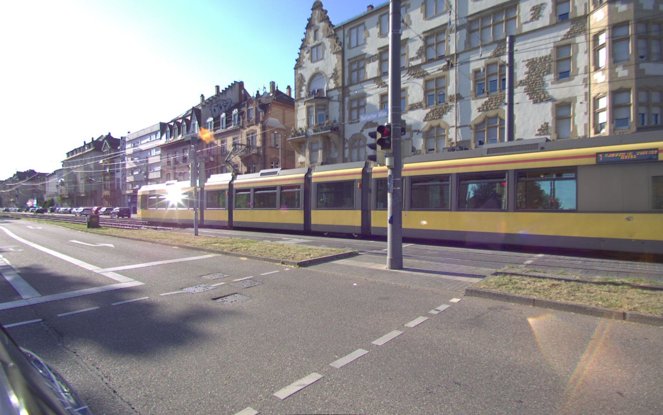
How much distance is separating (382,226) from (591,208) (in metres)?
6.64

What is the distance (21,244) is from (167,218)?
36.8 feet

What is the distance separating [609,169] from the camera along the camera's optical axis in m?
10.5

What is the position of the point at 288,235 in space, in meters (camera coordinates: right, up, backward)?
(-1.91, -1.42, -17.37)

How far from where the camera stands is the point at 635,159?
28.6 feet

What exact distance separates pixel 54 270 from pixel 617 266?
13.6 m

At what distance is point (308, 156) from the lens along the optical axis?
114 feet

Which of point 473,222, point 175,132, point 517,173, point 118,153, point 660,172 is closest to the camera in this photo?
point 660,172

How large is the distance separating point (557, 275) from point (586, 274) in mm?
1383

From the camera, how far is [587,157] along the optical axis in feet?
30.8

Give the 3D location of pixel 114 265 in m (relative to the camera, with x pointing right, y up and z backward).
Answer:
(-5.58, -1.51, -9.08)

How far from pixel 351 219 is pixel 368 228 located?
0.95 m

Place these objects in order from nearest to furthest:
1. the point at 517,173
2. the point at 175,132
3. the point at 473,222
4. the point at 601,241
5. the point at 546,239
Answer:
the point at 601,241 → the point at 546,239 → the point at 473,222 → the point at 517,173 → the point at 175,132

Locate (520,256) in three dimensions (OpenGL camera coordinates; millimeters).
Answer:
(5599, -1390, -9908)

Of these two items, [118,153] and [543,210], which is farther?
[118,153]

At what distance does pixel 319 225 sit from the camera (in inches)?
631

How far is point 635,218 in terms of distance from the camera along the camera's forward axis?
8721 millimetres

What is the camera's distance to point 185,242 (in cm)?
1293

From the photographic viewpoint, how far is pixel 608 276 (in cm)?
613

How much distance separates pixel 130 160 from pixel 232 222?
61881 mm

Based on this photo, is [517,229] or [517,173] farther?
[517,173]

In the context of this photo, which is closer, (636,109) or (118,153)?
(636,109)

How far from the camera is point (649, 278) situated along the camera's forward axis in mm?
6735
